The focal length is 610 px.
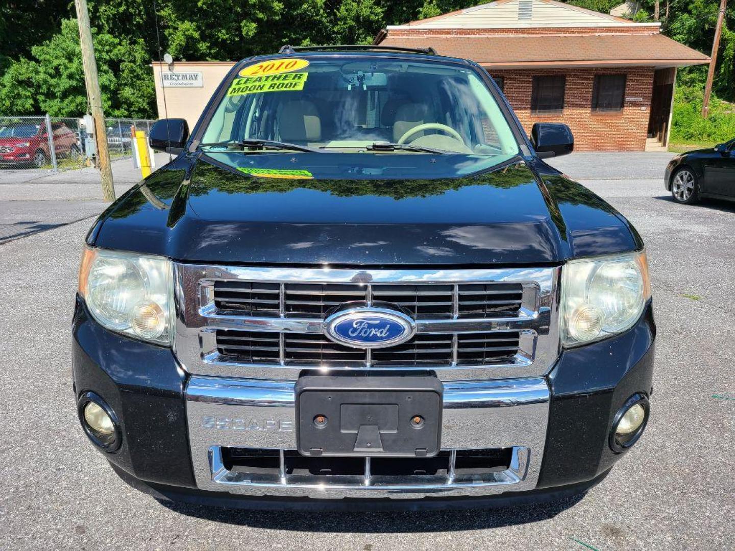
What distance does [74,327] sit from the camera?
205cm

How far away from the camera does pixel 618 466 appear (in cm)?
270

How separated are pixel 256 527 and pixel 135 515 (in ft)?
1.62

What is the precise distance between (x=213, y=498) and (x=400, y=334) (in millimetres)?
804

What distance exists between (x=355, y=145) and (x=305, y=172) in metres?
0.68

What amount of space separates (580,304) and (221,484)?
4.11 ft

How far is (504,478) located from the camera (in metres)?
1.86

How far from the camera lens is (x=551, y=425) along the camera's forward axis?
6.03ft

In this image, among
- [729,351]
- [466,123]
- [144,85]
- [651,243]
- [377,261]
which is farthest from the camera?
[144,85]

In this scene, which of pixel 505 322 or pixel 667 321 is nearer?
pixel 505 322

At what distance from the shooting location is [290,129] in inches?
125

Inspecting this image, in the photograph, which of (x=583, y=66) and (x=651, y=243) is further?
(x=583, y=66)

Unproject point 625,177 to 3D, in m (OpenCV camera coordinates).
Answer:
(6.75, -2.57, 15.85)

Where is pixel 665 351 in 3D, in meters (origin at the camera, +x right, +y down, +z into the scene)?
(2.02, 0.52, 4.10)

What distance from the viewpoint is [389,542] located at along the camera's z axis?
219cm

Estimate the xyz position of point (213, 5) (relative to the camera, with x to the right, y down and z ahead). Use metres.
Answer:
(-8.22, -14.39, 32.28)

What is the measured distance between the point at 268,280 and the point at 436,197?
0.69 metres

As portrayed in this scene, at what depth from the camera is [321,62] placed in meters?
3.46

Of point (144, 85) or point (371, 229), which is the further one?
point (144, 85)

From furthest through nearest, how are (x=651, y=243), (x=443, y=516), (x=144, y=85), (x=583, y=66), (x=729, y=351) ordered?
(x=144, y=85) → (x=583, y=66) → (x=651, y=243) → (x=729, y=351) → (x=443, y=516)

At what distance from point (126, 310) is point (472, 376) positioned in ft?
3.65

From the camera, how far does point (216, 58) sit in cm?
3431

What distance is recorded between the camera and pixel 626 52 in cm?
2534
